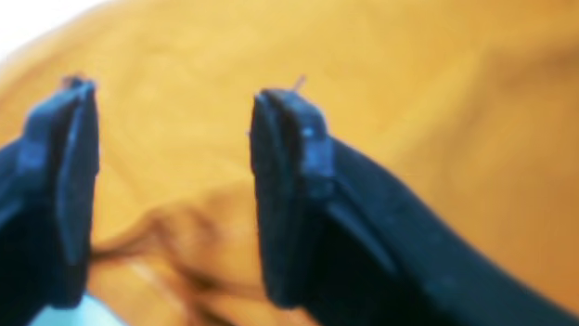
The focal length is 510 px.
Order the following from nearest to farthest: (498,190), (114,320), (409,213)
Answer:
(409,213) → (114,320) → (498,190)

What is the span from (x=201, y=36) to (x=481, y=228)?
150mm

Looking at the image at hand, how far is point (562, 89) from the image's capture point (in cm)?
27.7

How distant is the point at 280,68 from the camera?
0.753 feet

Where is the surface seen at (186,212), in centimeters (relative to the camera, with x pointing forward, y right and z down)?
(20.0, -4.2, 2.0)

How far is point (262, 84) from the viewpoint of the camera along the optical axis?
0.23 metres

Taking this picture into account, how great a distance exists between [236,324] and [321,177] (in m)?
0.14

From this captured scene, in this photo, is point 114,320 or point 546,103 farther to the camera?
point 546,103

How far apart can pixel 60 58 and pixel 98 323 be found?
0.349 ft

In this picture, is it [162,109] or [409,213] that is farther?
[162,109]

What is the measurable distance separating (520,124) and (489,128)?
0.02 metres

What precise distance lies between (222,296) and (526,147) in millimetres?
161

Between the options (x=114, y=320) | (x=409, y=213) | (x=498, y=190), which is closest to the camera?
(x=409, y=213)

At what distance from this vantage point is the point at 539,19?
0.924ft

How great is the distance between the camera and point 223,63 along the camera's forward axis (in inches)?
8.63

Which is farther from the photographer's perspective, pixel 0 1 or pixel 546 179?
pixel 546 179

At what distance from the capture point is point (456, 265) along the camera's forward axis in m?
0.07

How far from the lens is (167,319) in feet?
0.63

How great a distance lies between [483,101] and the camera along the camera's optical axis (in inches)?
10.11

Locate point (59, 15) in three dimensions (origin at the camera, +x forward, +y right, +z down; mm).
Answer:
(195, -95, -62)

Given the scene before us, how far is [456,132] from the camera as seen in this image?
0.816 ft

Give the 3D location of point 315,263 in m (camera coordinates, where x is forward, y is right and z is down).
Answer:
(0.085, 0.004, 0.016)

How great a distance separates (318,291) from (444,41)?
204mm
